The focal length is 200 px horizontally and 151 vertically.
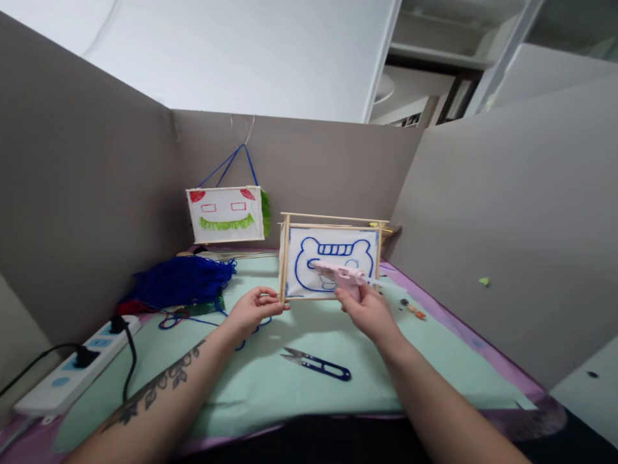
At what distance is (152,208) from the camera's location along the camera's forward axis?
567 mm

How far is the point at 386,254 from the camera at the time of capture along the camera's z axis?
0.82 meters

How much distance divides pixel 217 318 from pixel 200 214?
33.9 centimetres

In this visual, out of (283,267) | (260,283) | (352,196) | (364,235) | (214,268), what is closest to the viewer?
(283,267)

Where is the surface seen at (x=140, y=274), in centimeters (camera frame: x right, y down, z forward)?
(-40.7, 13.7, 44.7)

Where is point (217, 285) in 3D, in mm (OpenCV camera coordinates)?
(-225, 175, 477)

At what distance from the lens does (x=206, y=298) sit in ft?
1.52

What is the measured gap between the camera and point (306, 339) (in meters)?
0.41

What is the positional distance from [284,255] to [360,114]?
2334 mm

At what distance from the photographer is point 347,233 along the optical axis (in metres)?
0.43

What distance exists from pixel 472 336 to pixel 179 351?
60.2cm

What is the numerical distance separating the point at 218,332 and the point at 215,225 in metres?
0.34

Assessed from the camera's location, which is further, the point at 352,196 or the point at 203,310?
the point at 352,196

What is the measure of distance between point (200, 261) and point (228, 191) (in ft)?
0.85

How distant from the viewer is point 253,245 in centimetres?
80.5

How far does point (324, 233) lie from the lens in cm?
41.8

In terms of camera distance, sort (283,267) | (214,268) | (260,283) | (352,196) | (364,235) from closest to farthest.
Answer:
1. (283,267)
2. (364,235)
3. (214,268)
4. (260,283)
5. (352,196)

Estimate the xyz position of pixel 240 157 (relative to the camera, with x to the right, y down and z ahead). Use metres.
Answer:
(-0.215, -0.312, 0.617)

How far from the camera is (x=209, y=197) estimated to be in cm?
51.2

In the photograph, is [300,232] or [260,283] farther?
[260,283]

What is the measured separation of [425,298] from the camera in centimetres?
60.2

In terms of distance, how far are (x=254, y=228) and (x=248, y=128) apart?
1.323 ft

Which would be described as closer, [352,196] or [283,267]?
[283,267]
